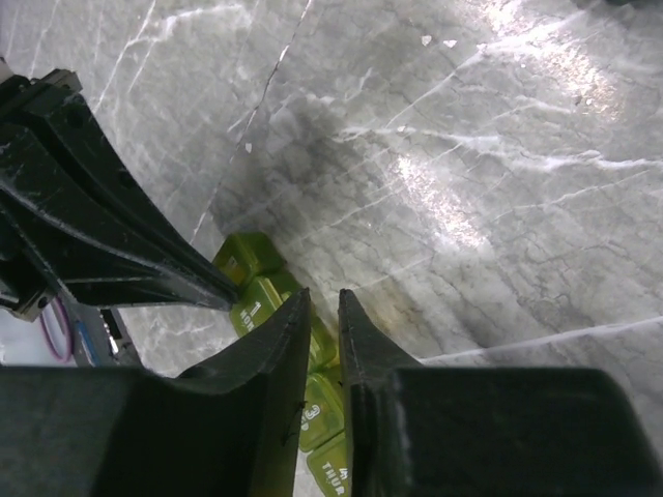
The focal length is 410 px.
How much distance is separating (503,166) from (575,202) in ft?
0.09

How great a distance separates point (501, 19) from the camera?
143 millimetres

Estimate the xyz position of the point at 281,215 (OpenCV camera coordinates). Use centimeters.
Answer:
(-3.3, -1.7, 23.0)

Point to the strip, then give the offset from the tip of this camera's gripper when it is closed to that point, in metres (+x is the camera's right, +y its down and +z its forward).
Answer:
[249,259], offset (-0.043, -0.012, 0.068)

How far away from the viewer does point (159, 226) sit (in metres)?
0.19

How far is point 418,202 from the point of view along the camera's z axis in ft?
0.57

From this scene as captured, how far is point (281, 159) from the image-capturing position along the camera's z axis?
225mm

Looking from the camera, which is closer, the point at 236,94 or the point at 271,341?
the point at 271,341

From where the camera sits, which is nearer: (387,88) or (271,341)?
(271,341)

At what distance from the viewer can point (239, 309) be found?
0.730ft

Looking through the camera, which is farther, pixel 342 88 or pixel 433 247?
pixel 342 88

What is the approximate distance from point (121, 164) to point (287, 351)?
146mm

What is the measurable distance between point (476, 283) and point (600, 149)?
0.207ft

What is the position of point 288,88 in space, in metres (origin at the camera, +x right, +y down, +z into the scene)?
(-0.027, -0.083, 0.214)

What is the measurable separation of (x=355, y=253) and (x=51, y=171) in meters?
0.13

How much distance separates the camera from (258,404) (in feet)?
0.20

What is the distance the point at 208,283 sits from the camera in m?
0.21

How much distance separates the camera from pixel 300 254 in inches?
8.81
